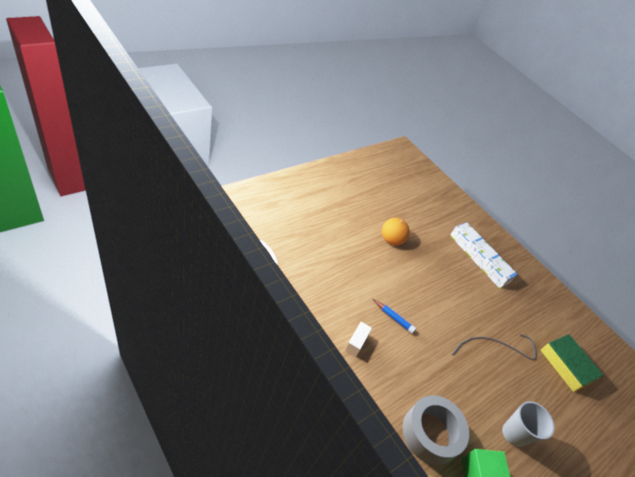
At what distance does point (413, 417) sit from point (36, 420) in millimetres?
1146

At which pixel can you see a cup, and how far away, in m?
(532, 422), 0.923 m

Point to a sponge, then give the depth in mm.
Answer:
(571, 362), 1040 mm

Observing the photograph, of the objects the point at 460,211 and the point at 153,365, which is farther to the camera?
the point at 460,211

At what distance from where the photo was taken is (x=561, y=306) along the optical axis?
1201 mm

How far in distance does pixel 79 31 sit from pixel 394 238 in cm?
81.1

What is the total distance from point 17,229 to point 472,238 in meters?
1.660

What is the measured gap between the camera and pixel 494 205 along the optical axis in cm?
253.3

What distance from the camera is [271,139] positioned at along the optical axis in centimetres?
248.5

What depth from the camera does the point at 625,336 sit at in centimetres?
210.6

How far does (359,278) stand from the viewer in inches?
43.89

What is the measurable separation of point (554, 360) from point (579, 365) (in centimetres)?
5.1

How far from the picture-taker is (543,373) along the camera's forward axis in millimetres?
1051

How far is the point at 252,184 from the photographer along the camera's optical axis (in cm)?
124.9

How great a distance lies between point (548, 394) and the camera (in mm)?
1017

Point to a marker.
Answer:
[395,316]

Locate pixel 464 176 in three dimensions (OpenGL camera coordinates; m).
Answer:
(0.842, 0.352, -2.647)

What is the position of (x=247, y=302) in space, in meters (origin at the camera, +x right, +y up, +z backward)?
(-0.060, -0.055, -0.398)

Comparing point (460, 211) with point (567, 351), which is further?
point (460, 211)

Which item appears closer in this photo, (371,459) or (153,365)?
(371,459)
